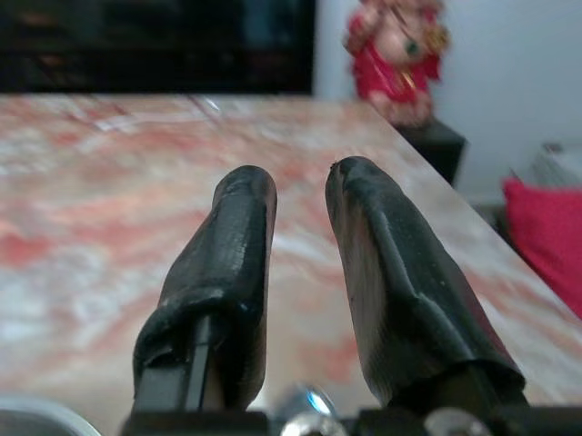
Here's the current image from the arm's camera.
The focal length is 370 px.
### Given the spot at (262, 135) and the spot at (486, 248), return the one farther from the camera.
spot at (262, 135)

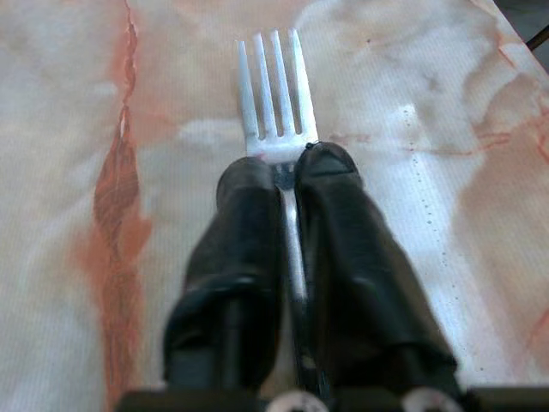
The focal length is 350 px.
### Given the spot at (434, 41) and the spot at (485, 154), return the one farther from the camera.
spot at (434, 41)

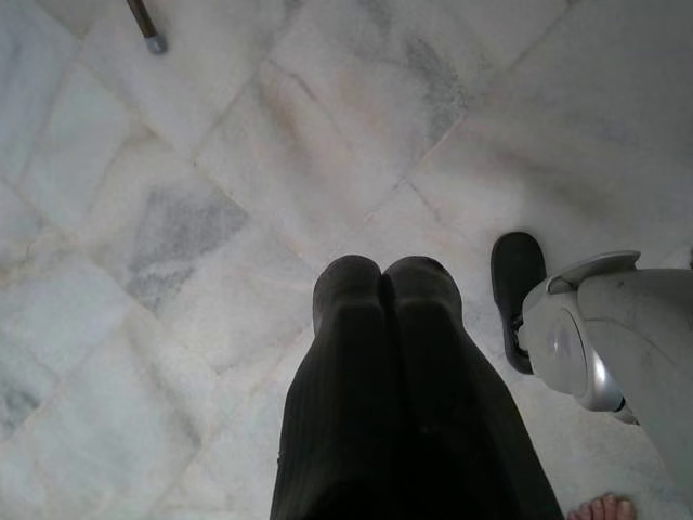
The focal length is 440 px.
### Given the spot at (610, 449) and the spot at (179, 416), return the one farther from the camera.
spot at (179, 416)

